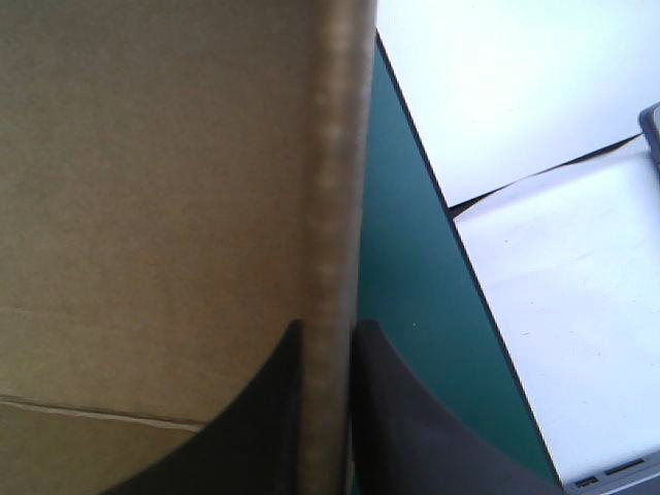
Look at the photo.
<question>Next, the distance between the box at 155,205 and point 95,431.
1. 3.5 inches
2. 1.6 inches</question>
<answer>1.</answer>
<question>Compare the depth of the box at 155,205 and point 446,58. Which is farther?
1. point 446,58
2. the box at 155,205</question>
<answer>1.</answer>
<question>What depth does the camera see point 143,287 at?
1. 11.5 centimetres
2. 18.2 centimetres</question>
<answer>2.</answer>
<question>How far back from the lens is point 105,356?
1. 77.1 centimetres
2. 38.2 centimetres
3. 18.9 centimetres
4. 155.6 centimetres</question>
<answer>3.</answer>
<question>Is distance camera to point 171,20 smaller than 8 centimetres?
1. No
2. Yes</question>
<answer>1.</answer>
